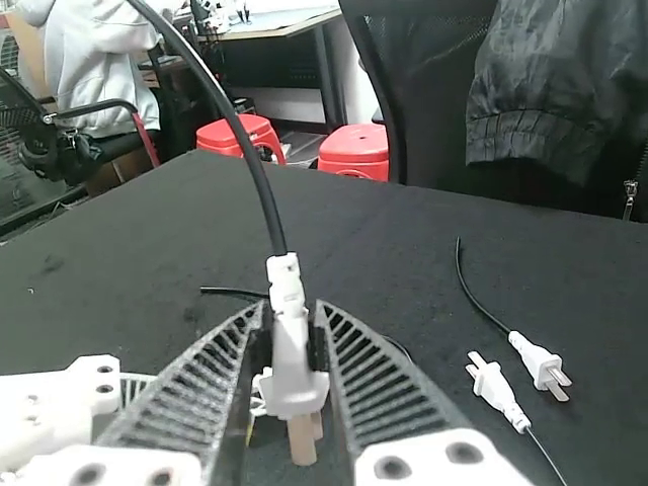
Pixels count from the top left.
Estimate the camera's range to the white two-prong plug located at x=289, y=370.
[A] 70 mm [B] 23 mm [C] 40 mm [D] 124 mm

[D]

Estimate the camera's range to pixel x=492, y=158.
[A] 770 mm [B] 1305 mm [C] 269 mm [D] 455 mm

[D]

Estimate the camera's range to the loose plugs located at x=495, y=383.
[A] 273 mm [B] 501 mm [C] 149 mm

[A]

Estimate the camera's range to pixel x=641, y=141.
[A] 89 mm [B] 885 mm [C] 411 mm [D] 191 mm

[C]

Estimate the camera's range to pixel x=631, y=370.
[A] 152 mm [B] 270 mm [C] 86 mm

[B]

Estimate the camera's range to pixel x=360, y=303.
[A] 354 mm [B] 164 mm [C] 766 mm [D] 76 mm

[A]

